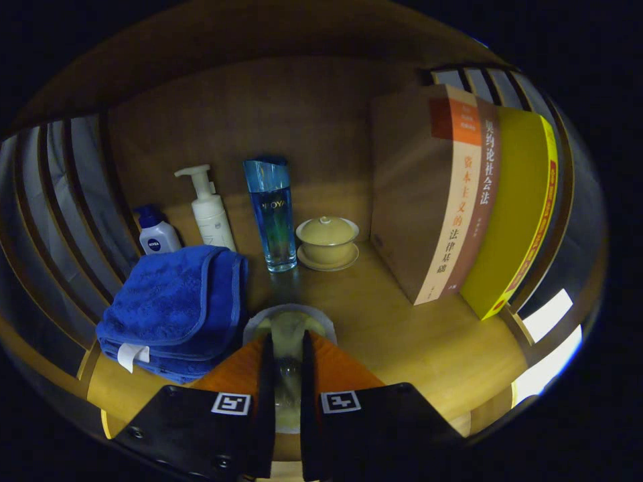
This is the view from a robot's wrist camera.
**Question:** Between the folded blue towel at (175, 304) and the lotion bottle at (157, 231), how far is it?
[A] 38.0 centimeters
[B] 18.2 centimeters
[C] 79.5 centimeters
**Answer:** B

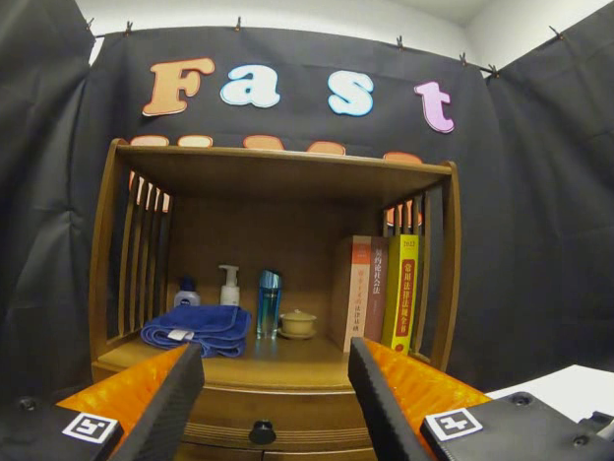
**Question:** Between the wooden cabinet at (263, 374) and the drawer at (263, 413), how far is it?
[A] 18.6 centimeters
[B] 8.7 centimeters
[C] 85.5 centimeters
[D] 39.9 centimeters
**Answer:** B

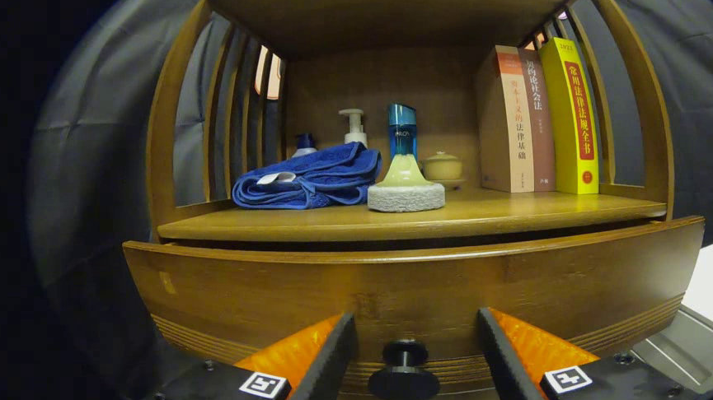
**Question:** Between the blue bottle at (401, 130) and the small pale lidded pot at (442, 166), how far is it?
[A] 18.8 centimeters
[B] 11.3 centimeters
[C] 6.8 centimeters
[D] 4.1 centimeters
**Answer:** B

